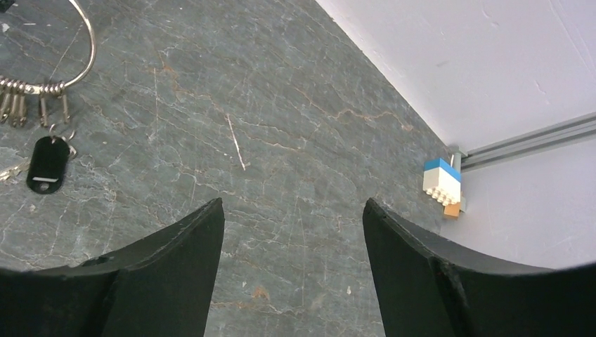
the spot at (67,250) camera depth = 23.9 centimetres.
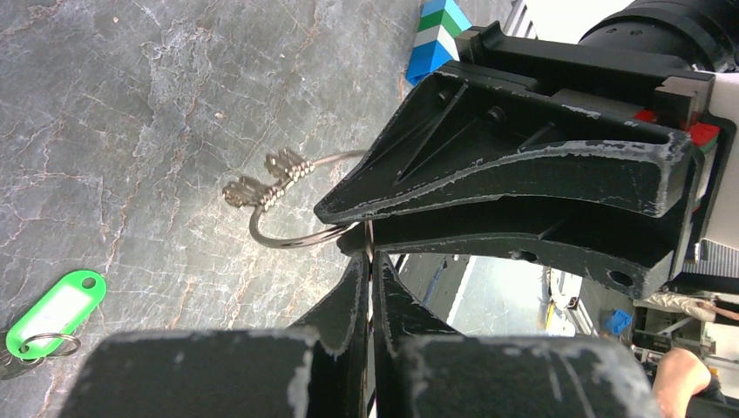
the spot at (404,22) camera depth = 39.4 centimetres.
